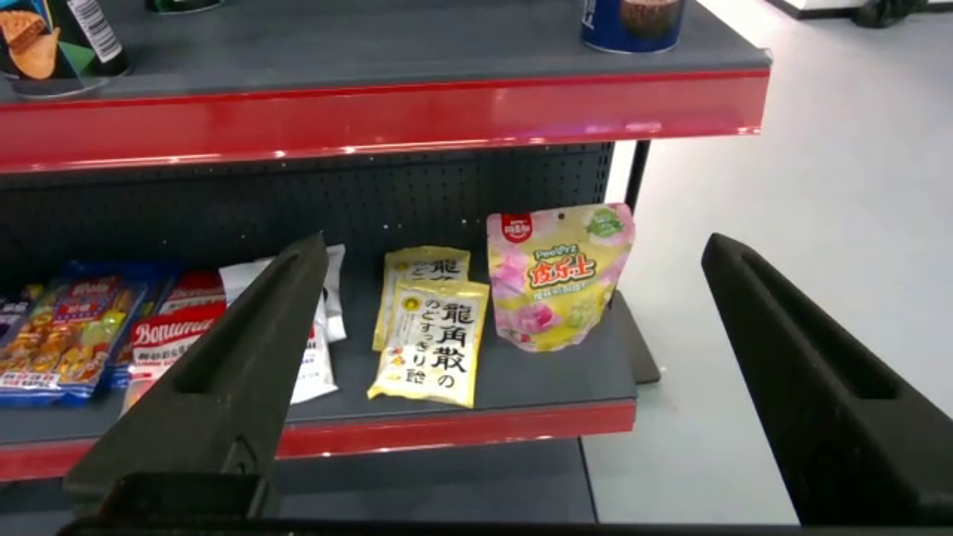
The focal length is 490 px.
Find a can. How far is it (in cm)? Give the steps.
Position in the image: (627, 24)
Opposite edges: (582, 26), (679, 26)
Span in pixels = 679 - 582 = 97 px
True span ~ 6.0 cm
Distance from the camera = focal length * true span / span in pixels = 490 * 6.0 / 97 = 30.3 cm
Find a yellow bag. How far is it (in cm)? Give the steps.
Position in the image: (428, 356)
Opposite edges: (390, 335), (478, 348)
Span in pixels = sqrt((478 - 390)**2 + (348 - 335)**2) = 89 px
True span ~ 11.8 cm
Distance from the camera = focal length * true span / span in pixels = 490 * 11.8 / 89 = 65.0 cm
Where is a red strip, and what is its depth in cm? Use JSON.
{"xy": [40, 460], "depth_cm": 58.9}
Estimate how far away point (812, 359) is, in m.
0.087
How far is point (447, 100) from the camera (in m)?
0.299
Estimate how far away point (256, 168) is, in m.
0.683
